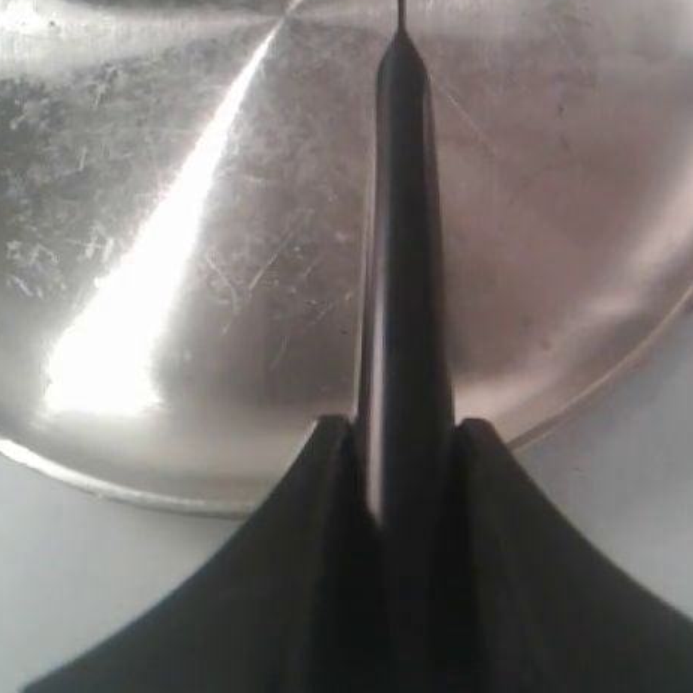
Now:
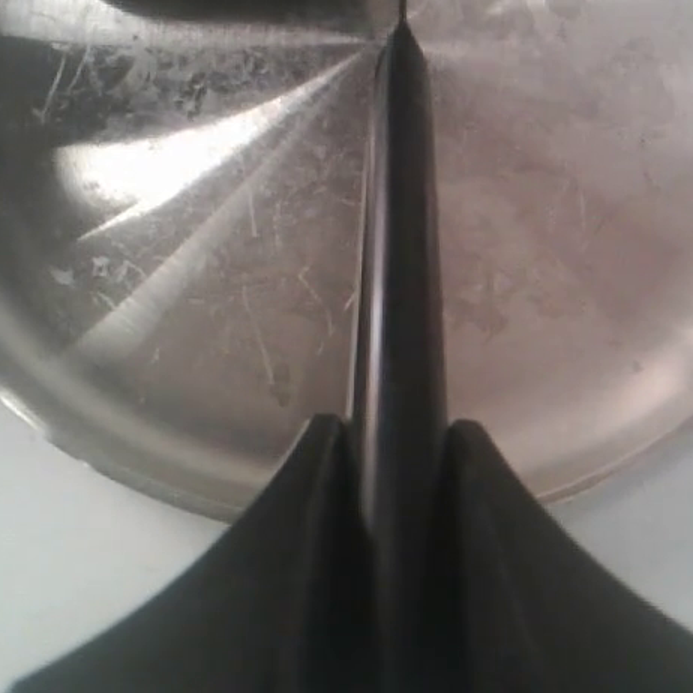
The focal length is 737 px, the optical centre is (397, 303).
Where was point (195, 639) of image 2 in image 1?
on the gripper
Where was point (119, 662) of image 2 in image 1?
on the gripper
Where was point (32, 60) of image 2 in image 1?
out of view
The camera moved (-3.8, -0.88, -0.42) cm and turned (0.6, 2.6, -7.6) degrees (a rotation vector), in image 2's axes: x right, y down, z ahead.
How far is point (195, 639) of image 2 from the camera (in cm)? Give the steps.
Match in image 1: it moves with the camera, so can't triangulate
Depth by eye: about 6.3 cm
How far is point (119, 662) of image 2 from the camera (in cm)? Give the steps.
Match in image 1: it moves with the camera, so can't triangulate
Depth by eye: about 6.0 cm
